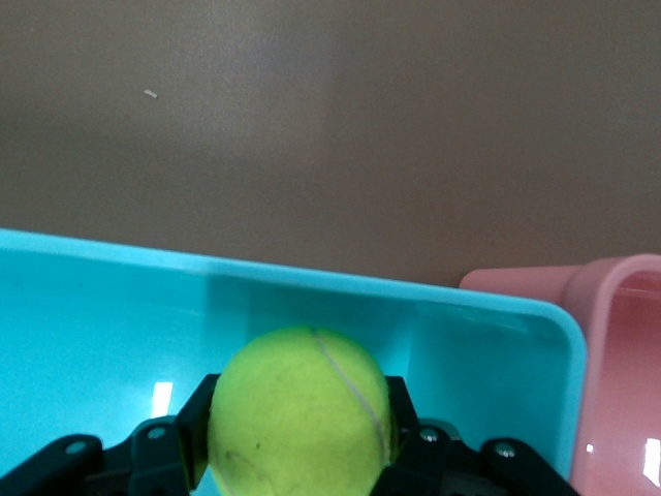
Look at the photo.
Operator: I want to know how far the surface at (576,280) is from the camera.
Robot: Along the camera's viewing axis, the surface at (576,280) is 118 mm out.
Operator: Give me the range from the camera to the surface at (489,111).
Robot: From the viewpoint of this photo, the surface at (489,111) is 208 mm away.
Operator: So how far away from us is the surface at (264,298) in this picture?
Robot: The distance between the lens and the surface at (264,298) is 192 mm.
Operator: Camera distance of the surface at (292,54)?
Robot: Along the camera's viewing axis, the surface at (292,54) is 196 mm out.
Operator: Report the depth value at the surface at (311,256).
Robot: The range from the camera to the surface at (311,256) is 195 mm.
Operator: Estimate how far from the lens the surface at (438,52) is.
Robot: The surface at (438,52) has a depth from the camera of 205 mm.
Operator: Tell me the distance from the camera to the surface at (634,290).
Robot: The depth of the surface at (634,290) is 215 mm.
